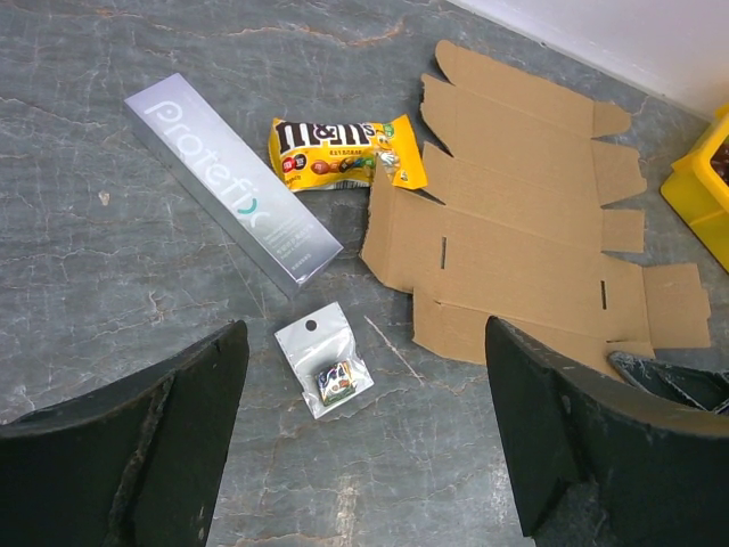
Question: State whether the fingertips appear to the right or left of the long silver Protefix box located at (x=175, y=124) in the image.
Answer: Right.

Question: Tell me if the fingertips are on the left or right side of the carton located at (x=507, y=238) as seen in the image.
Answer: Left.

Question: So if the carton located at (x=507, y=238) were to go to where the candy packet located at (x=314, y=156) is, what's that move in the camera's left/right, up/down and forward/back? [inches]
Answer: 6.6 inches to the left, 2.1 inches up, 3.2 inches back.

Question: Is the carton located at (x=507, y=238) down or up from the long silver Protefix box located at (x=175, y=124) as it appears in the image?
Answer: Down.

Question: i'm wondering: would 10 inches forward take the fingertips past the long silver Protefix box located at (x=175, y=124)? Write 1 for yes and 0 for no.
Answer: 1

